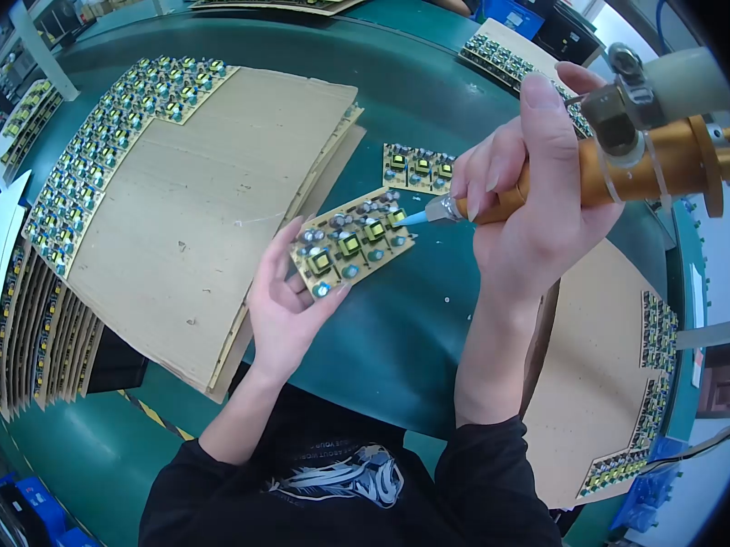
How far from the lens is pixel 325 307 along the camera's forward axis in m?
0.242

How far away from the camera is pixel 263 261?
8.96 inches

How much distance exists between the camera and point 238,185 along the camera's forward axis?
0.933 feet

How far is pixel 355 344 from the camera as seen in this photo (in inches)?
12.26

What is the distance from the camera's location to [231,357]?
288 mm

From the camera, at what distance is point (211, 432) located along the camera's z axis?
10.02 inches

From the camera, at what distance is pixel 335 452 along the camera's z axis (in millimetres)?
368

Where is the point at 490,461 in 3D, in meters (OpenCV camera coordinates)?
(0.123, 0.175, 0.204)

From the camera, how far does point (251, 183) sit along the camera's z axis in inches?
11.31

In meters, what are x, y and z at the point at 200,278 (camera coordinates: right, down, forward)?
(-0.171, 0.004, 0.258)

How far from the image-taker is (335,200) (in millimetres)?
348

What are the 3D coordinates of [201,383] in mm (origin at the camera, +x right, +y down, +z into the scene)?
(-165, 112, 236)
